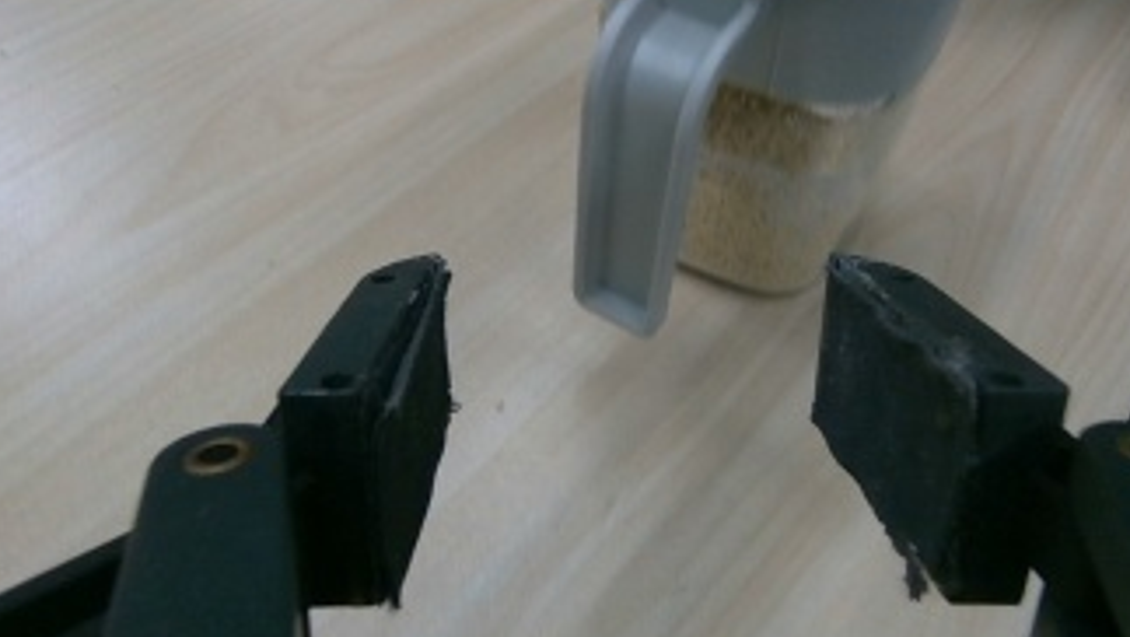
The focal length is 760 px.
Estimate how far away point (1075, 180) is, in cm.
23.5
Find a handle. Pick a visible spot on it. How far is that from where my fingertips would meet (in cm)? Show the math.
Where the fingertips would meet: pixel (638, 306), depth ≈ 11.4 cm
Handle: pixel (680, 22), depth ≈ 13.7 cm
Forward = object depth - fingertip depth = 13.7 - 11.4 = 2.3 cm
Right of the fingertips ≈ 1.0 cm
Down from the fingertips ≈ -5.0 cm
Straight-line distance = √(forward² + right² + down²) = √(2.3² + 1.0² + (-5.0)²) = 5.6 cm
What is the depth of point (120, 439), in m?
0.181
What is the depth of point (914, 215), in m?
0.226
